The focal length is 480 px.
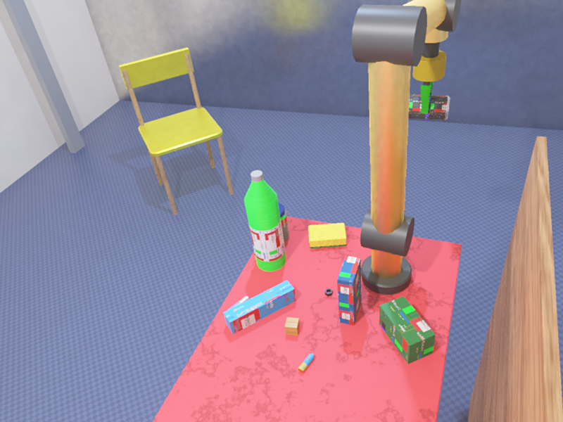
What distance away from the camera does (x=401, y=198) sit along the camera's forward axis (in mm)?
1101

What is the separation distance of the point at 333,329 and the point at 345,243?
0.999ft

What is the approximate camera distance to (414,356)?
1089mm

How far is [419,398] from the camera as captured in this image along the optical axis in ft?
3.387

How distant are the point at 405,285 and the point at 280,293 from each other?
13.01 inches

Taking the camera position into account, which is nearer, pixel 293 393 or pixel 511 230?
pixel 293 393

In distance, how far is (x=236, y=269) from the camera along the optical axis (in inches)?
101.40

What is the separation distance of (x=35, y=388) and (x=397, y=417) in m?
1.779

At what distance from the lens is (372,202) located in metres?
1.133

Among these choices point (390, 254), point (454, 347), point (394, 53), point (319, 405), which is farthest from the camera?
point (454, 347)

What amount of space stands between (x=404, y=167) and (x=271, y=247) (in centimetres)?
45.1

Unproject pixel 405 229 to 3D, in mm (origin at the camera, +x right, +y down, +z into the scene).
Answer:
(296, 45, 1150)

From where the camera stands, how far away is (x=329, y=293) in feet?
4.189

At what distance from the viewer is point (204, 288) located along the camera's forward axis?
8.163 feet

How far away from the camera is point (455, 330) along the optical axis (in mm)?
2121

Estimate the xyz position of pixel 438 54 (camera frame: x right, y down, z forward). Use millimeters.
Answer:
(406, -406, 1243)

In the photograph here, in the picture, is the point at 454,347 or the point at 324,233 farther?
the point at 454,347

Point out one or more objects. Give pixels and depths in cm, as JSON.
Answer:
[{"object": "cube", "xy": [292, 326], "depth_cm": 118.0}, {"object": "can", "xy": [434, 107], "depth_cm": 131.5}, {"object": "box", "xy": [260, 307], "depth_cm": 121.8}, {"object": "battery", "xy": [306, 362], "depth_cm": 111.6}]
